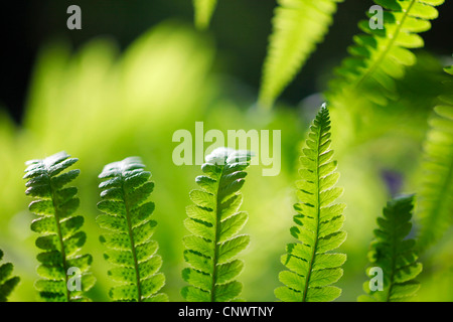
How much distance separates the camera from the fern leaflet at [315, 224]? 0.198 meters from the camera.
